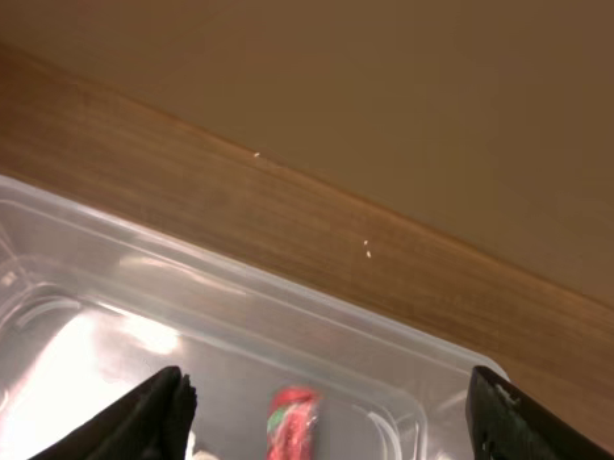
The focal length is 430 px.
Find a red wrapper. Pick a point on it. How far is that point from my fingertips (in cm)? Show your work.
Where the fingertips would meet: at (325, 388), depth ≈ 9.5 cm
Red wrapper: at (293, 412), depth ≈ 28.7 cm
Ahead = object depth - fingertip depth = 28.7 - 9.5 = 19.2 cm
Right of the fingertips ≈ -2.4 cm
Down from the fingertips ≈ 8.4 cm
Distance = √(ahead² + right² + down²) = √(19.2² + (-2.4)² + 8.4²) = 21.1 cm
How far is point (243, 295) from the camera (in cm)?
24.8
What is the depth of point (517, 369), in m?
0.346
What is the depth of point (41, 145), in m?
0.371
